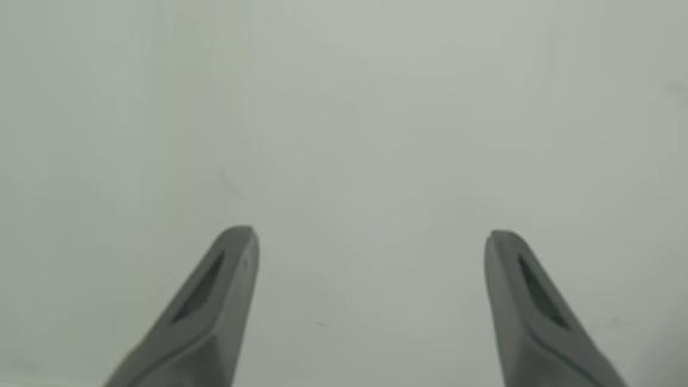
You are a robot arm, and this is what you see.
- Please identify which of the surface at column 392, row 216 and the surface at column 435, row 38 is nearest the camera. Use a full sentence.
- Of the surface at column 392, row 216 and the surface at column 435, row 38, the one in front from the camera's view is the surface at column 435, row 38.
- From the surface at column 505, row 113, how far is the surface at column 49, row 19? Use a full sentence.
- The estimated distance from the surface at column 49, row 19 to the surface at column 505, row 113 is 0.448 meters.
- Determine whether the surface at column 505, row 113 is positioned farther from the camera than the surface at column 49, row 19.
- No.
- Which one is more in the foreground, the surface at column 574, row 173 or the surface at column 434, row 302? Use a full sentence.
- Weighing the surface at column 574, row 173 against the surface at column 434, row 302 for camera distance, the nearer is the surface at column 574, row 173.
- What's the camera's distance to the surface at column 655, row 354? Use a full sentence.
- The range from the camera to the surface at column 655, row 354 is 0.547 meters.
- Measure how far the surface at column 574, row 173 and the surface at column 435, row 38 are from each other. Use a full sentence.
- The distance separating the surface at column 574, row 173 and the surface at column 435, row 38 is roughly 0.169 meters.
